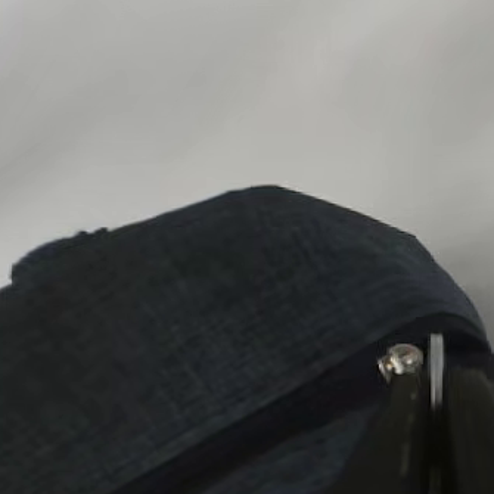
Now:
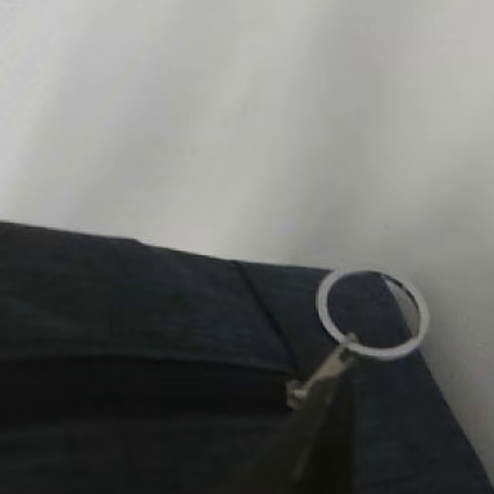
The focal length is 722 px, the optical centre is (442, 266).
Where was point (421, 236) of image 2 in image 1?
[481, 232]
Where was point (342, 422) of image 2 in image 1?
on the gripper
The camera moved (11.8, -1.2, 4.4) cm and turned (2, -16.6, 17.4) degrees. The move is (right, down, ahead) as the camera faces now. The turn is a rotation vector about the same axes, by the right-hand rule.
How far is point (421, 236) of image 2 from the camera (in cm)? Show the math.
Match in image 1: (481, 232)
Lens distortion: small
Without the rotation = (481, 232) rotated by (-2, 16.6, -17.4) degrees = (688, 212)
Parallax in x = 688 − 421 = 267 px
Pixels from centre = 688 − 442 = 246 px
Depth = (focal length × move right − pixels from centre × move ahead) ÷ parallax = (722 × 11.8 − 246 × 4.4) ÷ 267 = (8519.6 − 1082.4) ÷ 267 = 7437.2 ÷ 267 = 27.9 cm
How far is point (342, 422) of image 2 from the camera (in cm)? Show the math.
Match in image 1: it moves with the camera, so can't triangulate
Depth by eye ≈ 10.9 cm
